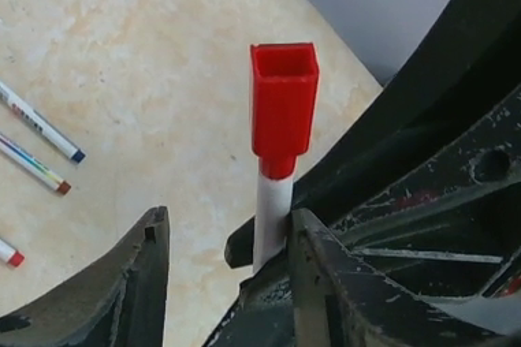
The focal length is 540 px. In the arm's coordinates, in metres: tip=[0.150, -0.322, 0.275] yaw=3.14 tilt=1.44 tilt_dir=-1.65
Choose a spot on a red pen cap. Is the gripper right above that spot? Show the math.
Red pen cap: pixel (283, 67)
Going straight down, the gripper lands at: (232, 222)
Offset right in the picture: about -0.019 m (measured in the arm's xy plane; from this camera angle, the point appears right of the landing spot)
Offset up in the picture: about 0.010 m
Picture right, in the arm's axes = (cos(yaw), sin(yaw)) = (cos(3.14), sin(3.14)) = (-1.000, 0.002)
Picture up, in the arm's axes = (-sin(yaw), cos(yaw)) = (-0.002, -1.000)
Move = offset right * picture right + offset up * picture up = -0.019 * (-1.000, 0.002) + 0.010 * (-0.002, -1.000) = (0.019, -0.010) m
Goal = tip + move = (0.150, -0.322) + (0.019, -0.010) = (0.169, -0.332) m
Distance to move = sqrt(0.019^2 + (-0.010)^2) = 0.021 m
Lined up (within 0.02 m)? 0.021 >= 0.02, so no
